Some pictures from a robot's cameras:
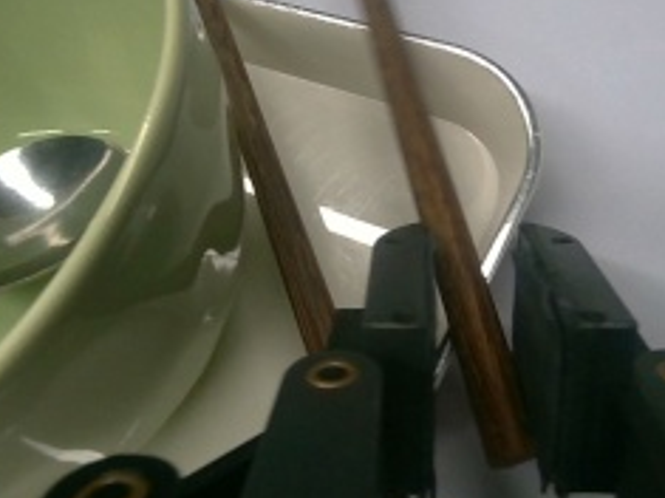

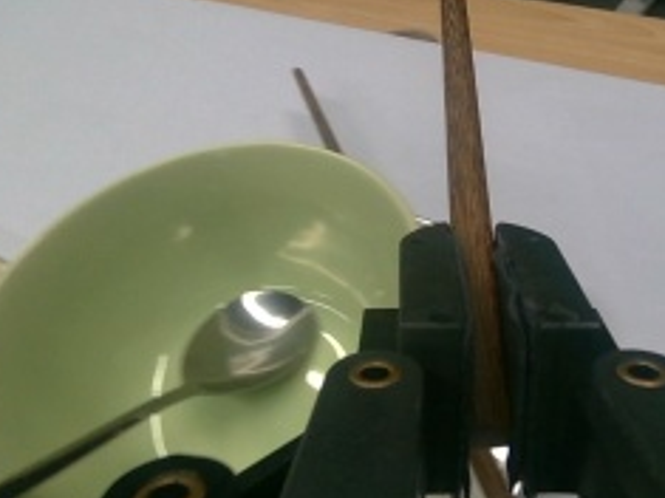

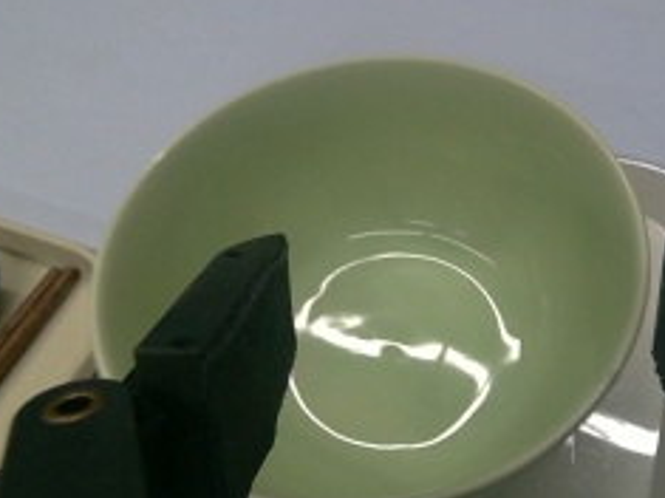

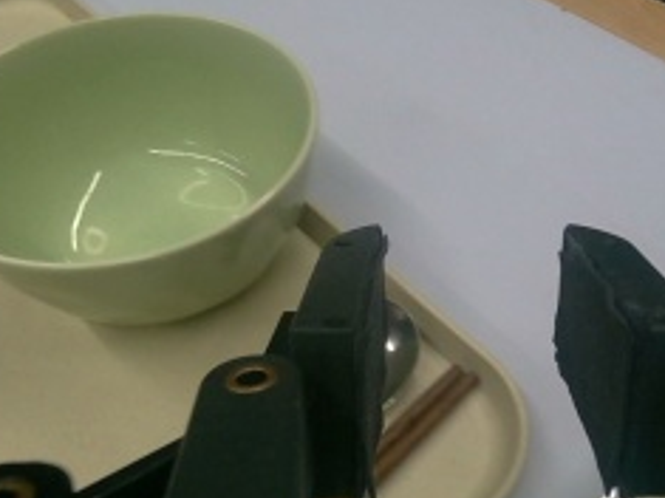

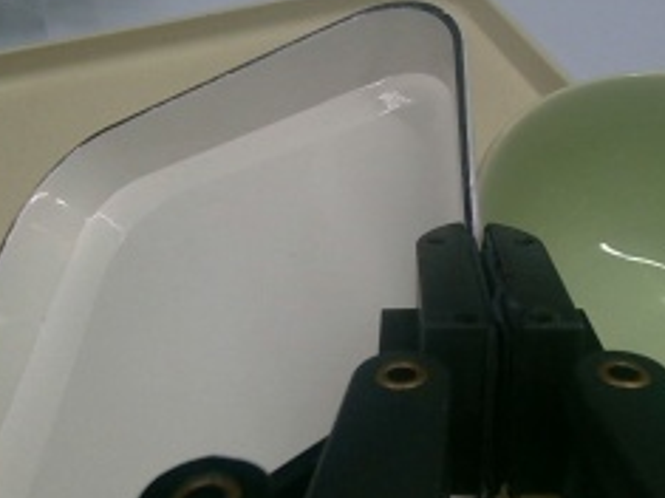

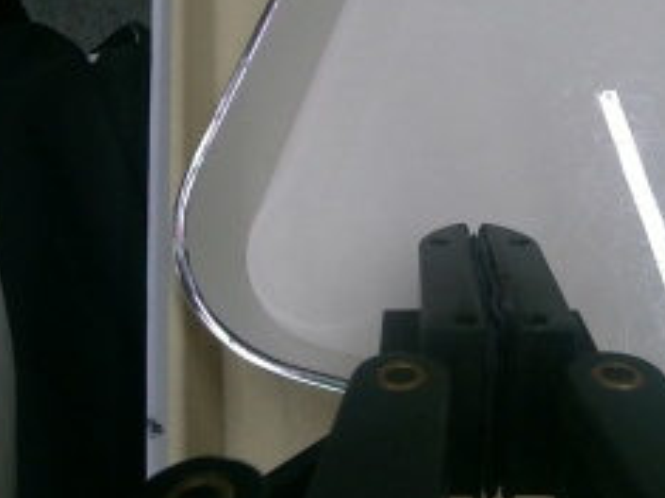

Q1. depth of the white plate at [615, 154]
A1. 15.1 centimetres

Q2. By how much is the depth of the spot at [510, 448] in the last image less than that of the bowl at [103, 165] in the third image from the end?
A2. 19.2 centimetres

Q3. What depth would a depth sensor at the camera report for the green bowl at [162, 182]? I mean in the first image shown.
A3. 7.6 centimetres

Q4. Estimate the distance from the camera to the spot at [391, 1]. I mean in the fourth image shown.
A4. 37.0 centimetres

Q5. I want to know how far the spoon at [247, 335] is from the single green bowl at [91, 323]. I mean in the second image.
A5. 4.7 centimetres

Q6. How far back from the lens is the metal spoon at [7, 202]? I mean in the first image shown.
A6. 14.3 centimetres

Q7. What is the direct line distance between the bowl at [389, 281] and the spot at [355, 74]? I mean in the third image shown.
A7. 6.1 centimetres

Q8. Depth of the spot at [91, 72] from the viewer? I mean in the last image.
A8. 29.3 centimetres

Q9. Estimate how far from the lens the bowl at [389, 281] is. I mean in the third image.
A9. 18.7 centimetres

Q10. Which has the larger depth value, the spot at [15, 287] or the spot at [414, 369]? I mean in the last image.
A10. the spot at [15, 287]

